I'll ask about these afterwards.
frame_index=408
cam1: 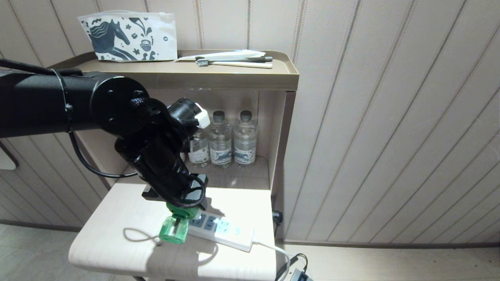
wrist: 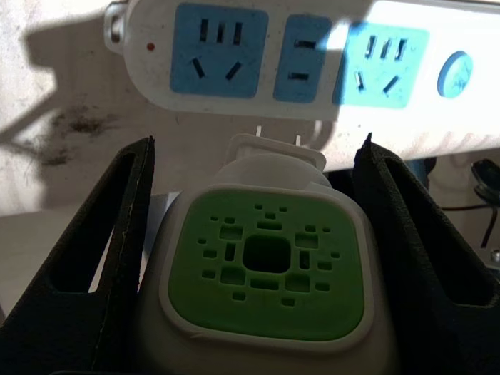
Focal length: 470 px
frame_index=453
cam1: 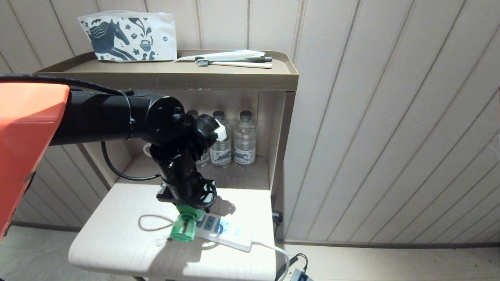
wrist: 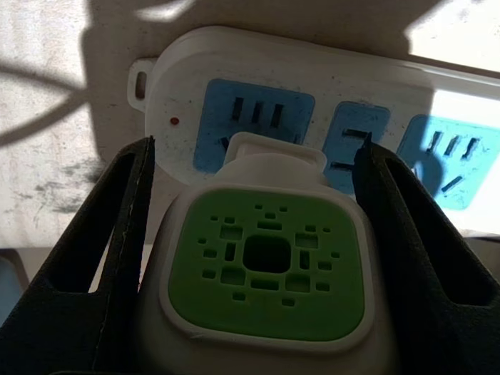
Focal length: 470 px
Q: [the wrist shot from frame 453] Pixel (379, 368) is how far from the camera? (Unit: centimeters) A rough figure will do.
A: 8
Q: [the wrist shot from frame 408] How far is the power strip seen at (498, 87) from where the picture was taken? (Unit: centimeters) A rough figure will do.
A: 21
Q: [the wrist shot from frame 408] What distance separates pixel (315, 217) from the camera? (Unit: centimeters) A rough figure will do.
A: 10
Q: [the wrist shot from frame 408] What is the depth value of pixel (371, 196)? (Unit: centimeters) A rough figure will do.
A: 11
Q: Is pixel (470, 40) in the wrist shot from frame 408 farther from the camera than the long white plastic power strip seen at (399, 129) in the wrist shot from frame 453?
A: Yes.
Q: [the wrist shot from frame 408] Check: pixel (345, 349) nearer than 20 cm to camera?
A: Yes.
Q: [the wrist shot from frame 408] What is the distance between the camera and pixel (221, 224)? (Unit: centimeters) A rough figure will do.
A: 9
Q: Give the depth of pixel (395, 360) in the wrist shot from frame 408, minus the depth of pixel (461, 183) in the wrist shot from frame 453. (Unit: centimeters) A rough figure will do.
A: -9
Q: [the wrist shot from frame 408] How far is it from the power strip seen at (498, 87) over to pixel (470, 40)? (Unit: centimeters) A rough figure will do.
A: 3
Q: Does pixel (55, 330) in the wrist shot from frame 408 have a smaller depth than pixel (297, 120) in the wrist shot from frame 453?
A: Yes.
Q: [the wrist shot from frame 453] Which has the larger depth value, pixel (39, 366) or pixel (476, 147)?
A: pixel (476, 147)
